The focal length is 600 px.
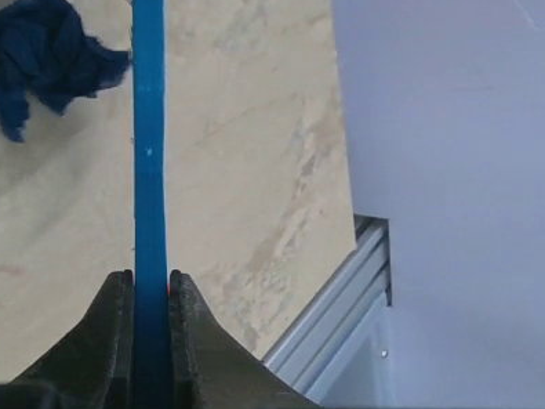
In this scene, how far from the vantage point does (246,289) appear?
1.306 feet

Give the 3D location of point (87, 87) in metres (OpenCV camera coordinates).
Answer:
(-0.076, -0.048, 0.239)

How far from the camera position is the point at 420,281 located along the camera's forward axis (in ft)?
1.793

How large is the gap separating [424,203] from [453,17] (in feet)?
0.493

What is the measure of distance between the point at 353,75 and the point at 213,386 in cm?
40.2

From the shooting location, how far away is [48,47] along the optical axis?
0.226 metres

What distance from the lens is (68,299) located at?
0.887ft

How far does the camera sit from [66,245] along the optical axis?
0.263 meters

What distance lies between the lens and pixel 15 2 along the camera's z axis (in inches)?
8.54

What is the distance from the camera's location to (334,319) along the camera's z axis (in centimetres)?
50.4

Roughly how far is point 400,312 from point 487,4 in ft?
0.957

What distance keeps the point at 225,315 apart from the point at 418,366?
0.291 m

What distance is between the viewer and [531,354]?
52.2 centimetres

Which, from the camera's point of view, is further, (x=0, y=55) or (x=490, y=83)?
(x=490, y=83)

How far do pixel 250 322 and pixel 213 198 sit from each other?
0.105 metres

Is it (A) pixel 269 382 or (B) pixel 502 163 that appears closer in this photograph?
(A) pixel 269 382

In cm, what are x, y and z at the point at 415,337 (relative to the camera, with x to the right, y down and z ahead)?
(12.9, 12.4, 58.5)

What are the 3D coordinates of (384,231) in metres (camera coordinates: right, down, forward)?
(0.092, 0.023, 0.540)

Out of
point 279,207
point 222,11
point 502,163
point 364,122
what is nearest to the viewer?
point 222,11

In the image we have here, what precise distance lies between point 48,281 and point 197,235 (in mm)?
105

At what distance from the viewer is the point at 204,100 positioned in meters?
0.327

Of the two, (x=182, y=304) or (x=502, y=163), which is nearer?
(x=182, y=304)

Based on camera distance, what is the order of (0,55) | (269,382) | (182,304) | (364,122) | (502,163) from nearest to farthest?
(269,382)
(182,304)
(0,55)
(502,163)
(364,122)
